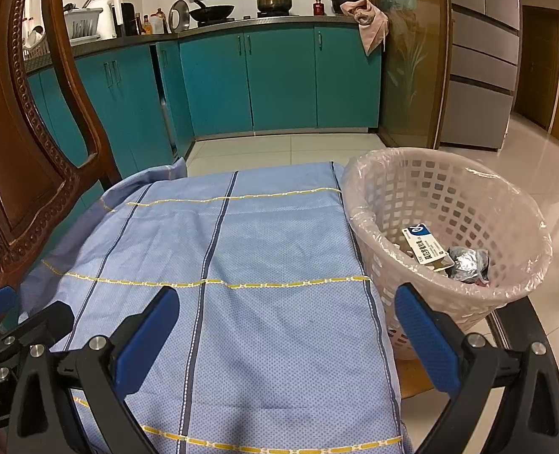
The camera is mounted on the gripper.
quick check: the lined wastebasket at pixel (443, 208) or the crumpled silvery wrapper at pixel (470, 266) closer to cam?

the crumpled silvery wrapper

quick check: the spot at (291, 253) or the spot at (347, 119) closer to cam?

the spot at (291, 253)

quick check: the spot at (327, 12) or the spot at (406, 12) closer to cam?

the spot at (406, 12)

